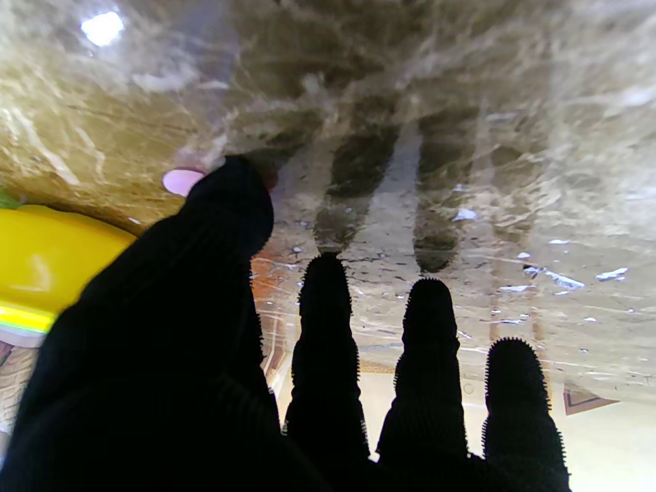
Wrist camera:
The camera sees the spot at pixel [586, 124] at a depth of 7.2 cm.
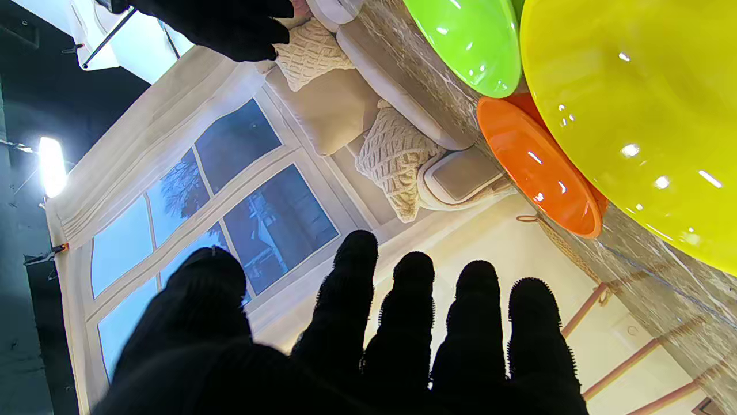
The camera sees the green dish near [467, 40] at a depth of 23.6 cm.
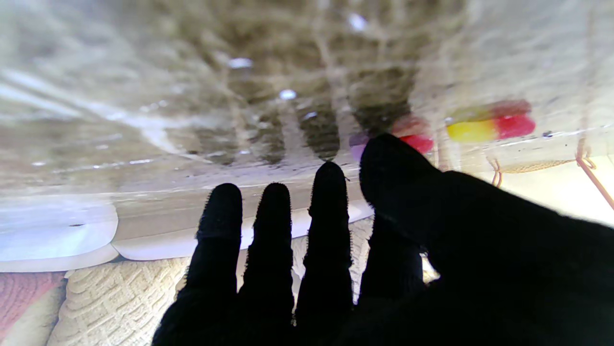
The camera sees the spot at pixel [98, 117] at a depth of 5.4 cm.
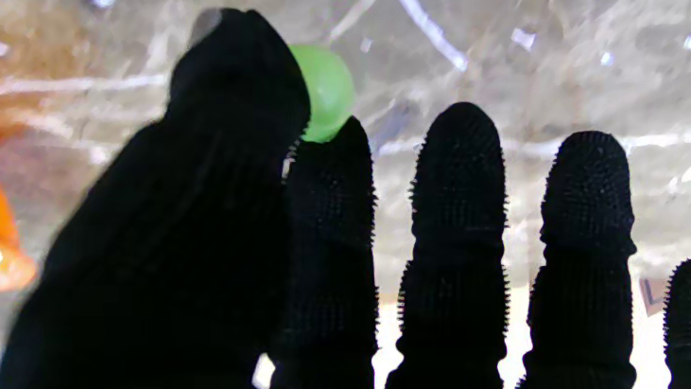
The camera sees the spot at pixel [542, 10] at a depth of 13.7 cm.
